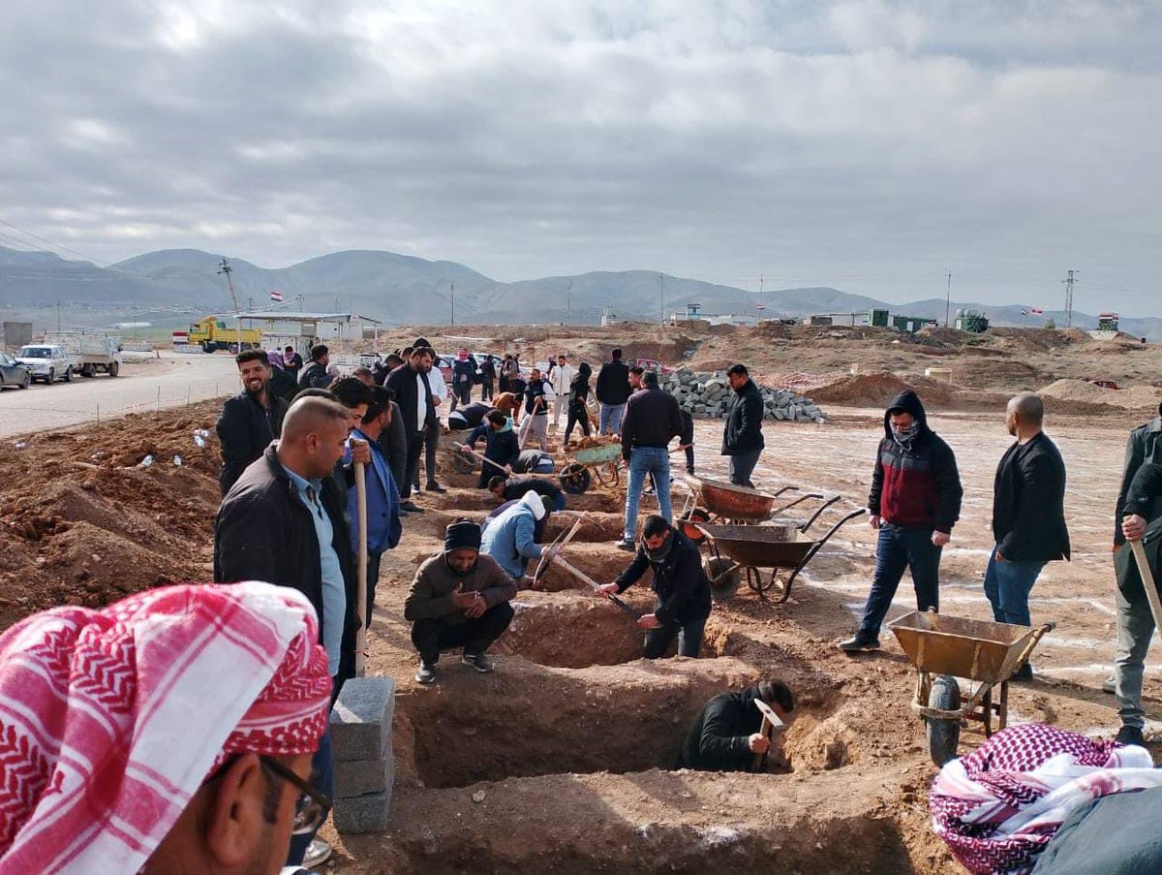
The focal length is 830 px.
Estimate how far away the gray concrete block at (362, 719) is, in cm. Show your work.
Opposite edges: (362, 677), (361, 761)
Real size: about 37.8 cm
Size in pixels = sqrt((362 - 361)^2 + (761 - 677)^2) = 84 px
Distance from the camera = focal length * real size / size in pixels = 830 * 37.8 / 84 = 373.5 cm
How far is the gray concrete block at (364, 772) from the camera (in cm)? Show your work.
Opposite edges: (334, 781), (394, 772)
Real size: about 27.4 cm
Size in pixels = sqrt((394 - 334)^2 + (781 - 772)^2) = 61 px
Distance from the camera = focal length * real size / size in pixels = 830 * 27.4 / 61 = 372.8 cm
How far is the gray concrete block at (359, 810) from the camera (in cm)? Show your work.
Opposite edges: (332, 817), (391, 808)
Real size: about 27.4 cm
Size in pixels = sqrt((391 - 332)^2 + (817 - 808)^2) = 60 px
Distance from the camera = focal length * real size / size in pixels = 830 * 27.4 / 60 = 379.0 cm
